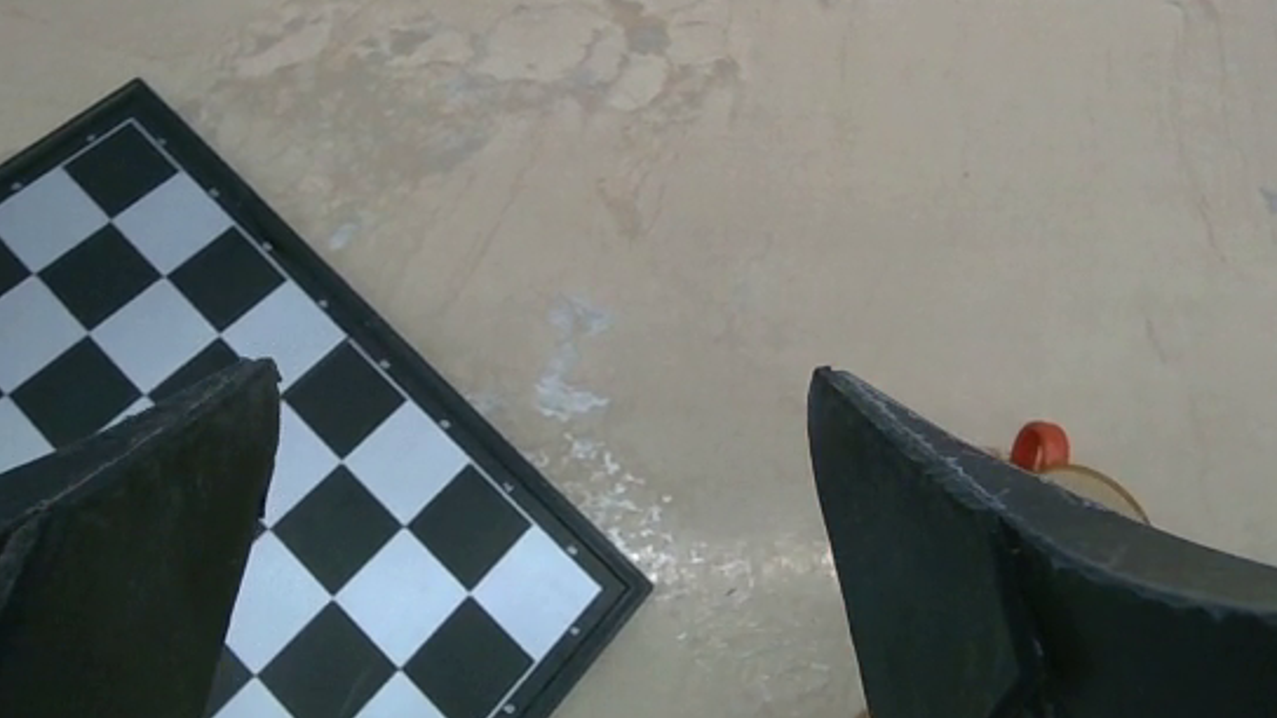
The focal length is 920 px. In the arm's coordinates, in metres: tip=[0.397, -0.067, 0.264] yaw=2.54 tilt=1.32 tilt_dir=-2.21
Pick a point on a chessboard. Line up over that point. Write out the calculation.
Chessboard: pixel (428, 594)
Spot straight below the gripper: (479, 572)
Offset right in the picture: about -0.019 m
Offset up in the picture: about -0.008 m
Picture right, in the arm's axes = (cos(yaw), sin(yaw)) = (cos(2.54), sin(2.54)) = (-0.824, 0.566)
Picture up, in the arm's axes = (-sin(yaw), cos(yaw)) = (-0.566, -0.824)
Move = offset right * picture right + offset up * picture up = -0.019 * (-0.824, 0.566) + (-0.008) * (-0.566, -0.824) = (0.020, -0.004) m
Goal = tip + move = (0.397, -0.067) + (0.020, -0.004) = (0.417, -0.071) m
Distance to move = sqrt(0.020^2 + (-0.004)^2) = 0.02040 m
Lined up before the move (within 0.02 m)? 0.02040 >= 0.02, so no
